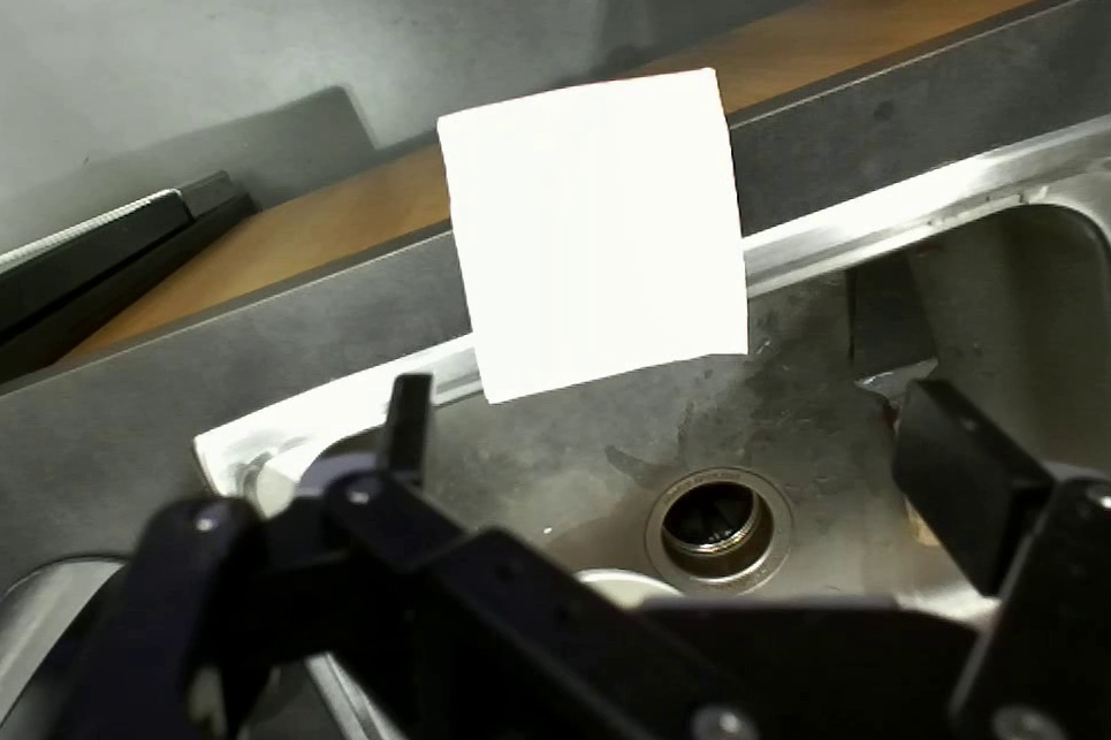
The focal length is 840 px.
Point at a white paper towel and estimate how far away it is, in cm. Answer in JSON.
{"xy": [588, 166], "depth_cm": 42.5}
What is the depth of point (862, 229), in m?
0.434
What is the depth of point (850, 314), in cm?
58.8
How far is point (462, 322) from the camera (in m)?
0.452
